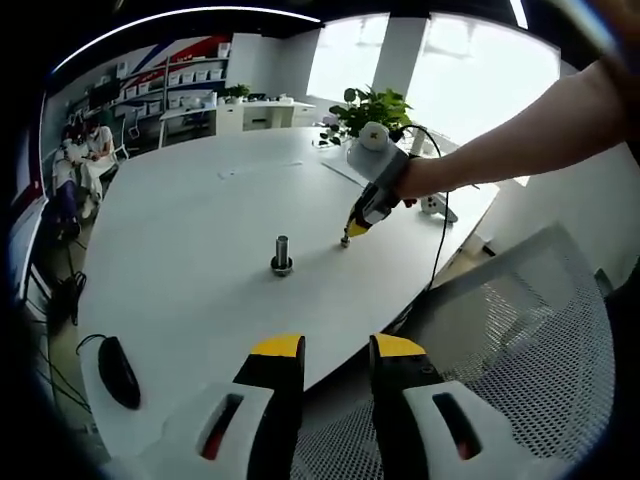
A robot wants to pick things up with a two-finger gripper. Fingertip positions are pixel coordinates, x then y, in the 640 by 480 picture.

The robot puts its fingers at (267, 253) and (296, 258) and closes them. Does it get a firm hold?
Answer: Yes

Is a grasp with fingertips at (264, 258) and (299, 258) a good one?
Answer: Yes

